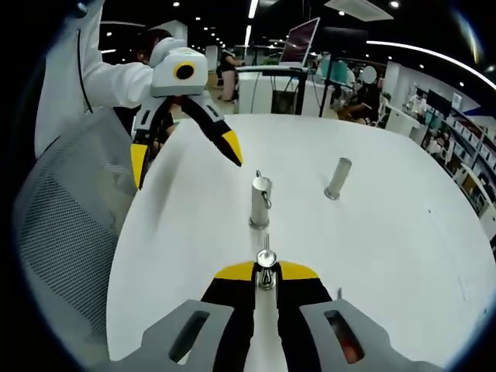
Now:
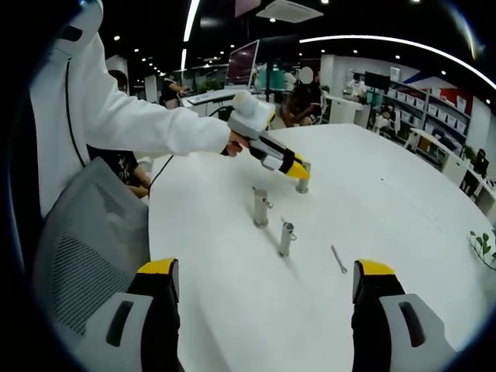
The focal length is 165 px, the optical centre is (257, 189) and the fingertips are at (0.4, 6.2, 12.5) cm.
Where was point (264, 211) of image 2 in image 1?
[262, 210]
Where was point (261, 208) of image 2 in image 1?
[259, 204]
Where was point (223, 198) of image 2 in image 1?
[229, 178]
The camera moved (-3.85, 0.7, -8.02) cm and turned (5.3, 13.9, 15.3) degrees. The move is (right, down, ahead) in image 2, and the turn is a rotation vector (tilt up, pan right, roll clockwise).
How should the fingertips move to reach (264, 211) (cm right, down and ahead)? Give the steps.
Same point in image 1: (262, 210)
Lens distortion: small
Without the rotation = (262, 210) rotated by (-5.3, -13.9, -15.3) degrees = (229, 229)
Shift in x = 229 - 264 = -35 px
Pixels from centre = 229 - 257 = -28 px
Depth = (focal length * move right - pixels from centre * move ahead) / shift = (165 * (-3.85) - (-28) * (-8.02)) / (-35) = (-635.25 - 224.56) / (-35) = -859.81 / (-35) = 24.6 cm
Right of the camera = (x - centre x) * depth / focal length = (264 - 257) * 24.6 / 165 = 1.0 cm
Down from the camera = (y - centre y) * depth / focal length = (211 - 189) * 24.6 / 165 = 3.3 cm
Offset = (right, down, depth) - fingertips = (1.0, 3.3, 24.6) - (0.4, 6.2, 12.5) = (0.6, -2.9, 12.1) cm
Between the fingers? no
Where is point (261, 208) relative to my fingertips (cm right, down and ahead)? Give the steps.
Same point in image 1: (259, 204)
Lens distortion: small
Without the rotation = (259, 204) rotated by (-5.3, -13.9, -15.3) degrees = (225, 224)
Shift in x = 225 - 261 = -36 px
Pixels from centre = 225 - 257 = -32 px
Depth = (focal length * move right - pixels from centre * move ahead) / shift = (165 * (-3.85) - (-32) * (-8.02)) / (-36) = (-635.25 - 256.64) / (-36) = -891.89 / (-36) = 24.8 cm
Right of the camera = (x - centre x) * depth / focal length = (261 - 257) * 24.8 / 165 = 0.6 cm
Down from the camera = (y - centre y) * depth / focal length = (208 - 189) * 24.8 / 165 = 2.9 cm
Offset = (right, down, depth) - fingertips = (0.6, 2.9, 24.8) - (0.4, 6.2, 12.5) = (0.2, -3.3, 12.3) cm
Between the fingers? no
